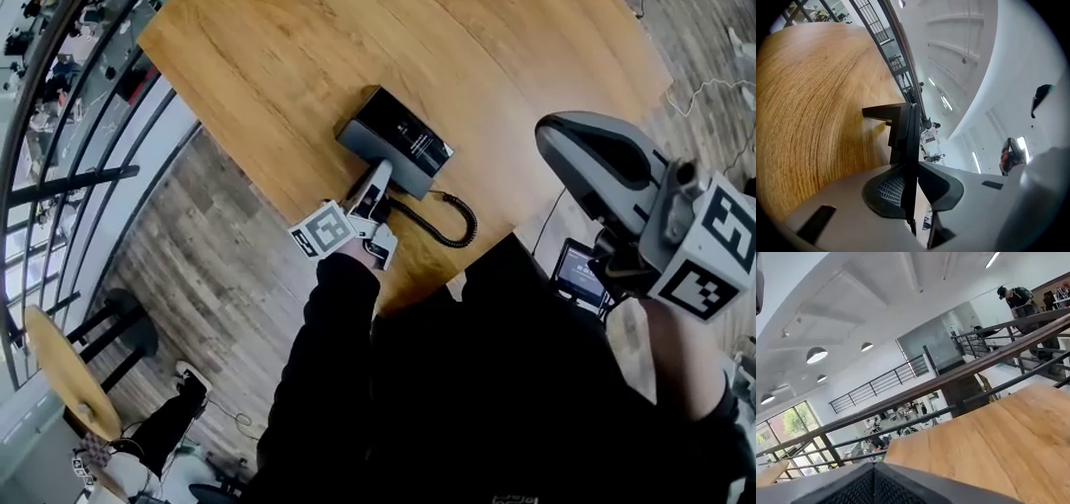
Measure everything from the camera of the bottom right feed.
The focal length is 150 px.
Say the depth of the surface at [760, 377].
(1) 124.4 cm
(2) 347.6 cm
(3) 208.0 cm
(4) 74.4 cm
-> (2) 347.6 cm
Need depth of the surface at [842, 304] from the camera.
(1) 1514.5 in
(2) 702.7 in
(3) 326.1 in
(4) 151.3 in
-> (4) 151.3 in
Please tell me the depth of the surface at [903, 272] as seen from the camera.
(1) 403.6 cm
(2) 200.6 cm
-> (1) 403.6 cm
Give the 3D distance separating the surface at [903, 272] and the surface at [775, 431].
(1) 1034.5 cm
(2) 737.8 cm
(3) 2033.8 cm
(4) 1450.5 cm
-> (2) 737.8 cm
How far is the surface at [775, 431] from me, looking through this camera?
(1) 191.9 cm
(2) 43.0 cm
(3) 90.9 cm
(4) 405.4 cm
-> (4) 405.4 cm
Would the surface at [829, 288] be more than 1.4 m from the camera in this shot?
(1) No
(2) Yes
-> (2) Yes
